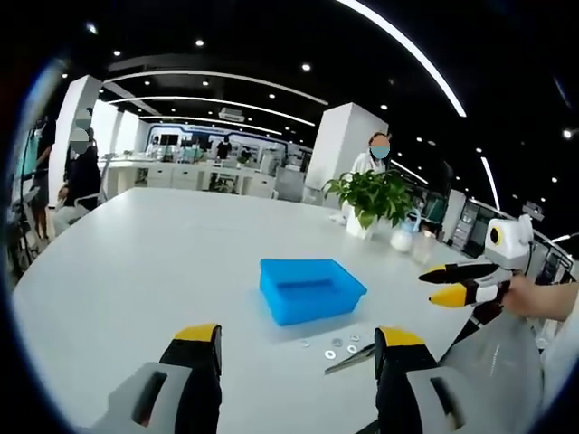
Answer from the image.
camera proximity the surface at 239,226 vs the surface at 420,141 - the surface at 239,226
camera-to-surface at 460,199 distance - 13 feet
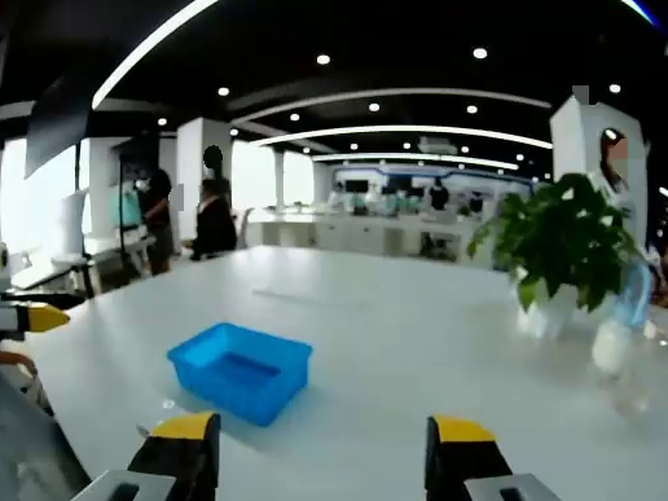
camera proximity the surface at 297,306 vs the surface at 483,412 - the surface at 483,412
camera-to-surface at 379,246 distance - 9 feet
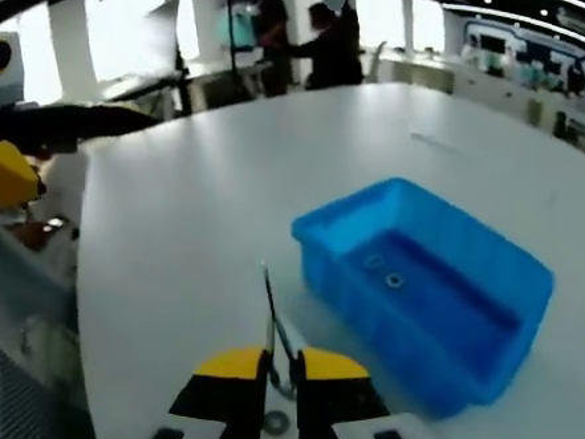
camera proximity the surface at 446,251 vs the surface at 61,181 - the surface at 446,251
camera-to-surface at 413,11 distance - 13 feet
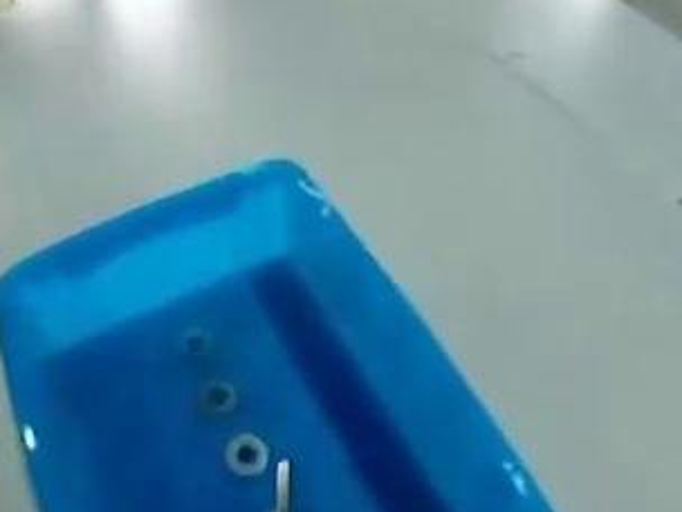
camera proximity the surface at 570,340 vs the surface at 81,1 - the surface at 570,340
